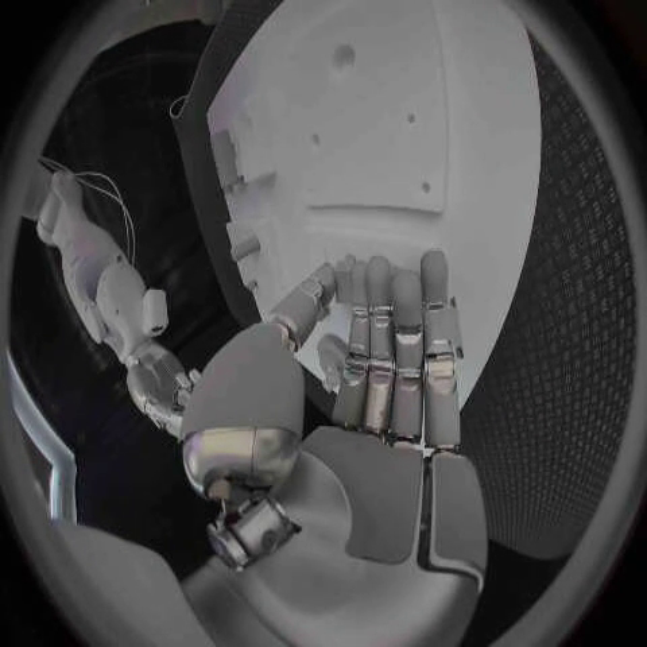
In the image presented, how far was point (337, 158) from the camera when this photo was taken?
10.3cm

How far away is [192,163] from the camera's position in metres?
0.34

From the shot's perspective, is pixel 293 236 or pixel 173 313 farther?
pixel 173 313

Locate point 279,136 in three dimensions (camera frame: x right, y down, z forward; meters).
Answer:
(-0.041, -0.133, 0.126)

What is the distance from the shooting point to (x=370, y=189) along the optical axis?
100 mm

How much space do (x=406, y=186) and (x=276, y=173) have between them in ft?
0.43

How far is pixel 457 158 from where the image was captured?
0.06 m

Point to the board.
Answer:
(406, 109)

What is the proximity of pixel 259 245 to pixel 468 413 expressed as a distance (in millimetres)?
277

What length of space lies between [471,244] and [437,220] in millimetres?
23

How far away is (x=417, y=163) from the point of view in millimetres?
75

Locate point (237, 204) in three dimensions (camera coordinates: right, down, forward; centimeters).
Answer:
(-13.6, -14.7, 23.8)

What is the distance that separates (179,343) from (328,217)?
1466mm

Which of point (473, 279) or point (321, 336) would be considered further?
point (321, 336)

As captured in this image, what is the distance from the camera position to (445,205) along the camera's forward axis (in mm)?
80

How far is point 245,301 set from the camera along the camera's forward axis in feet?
1.42

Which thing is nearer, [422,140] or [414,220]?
[422,140]

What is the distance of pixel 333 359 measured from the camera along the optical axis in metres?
0.21
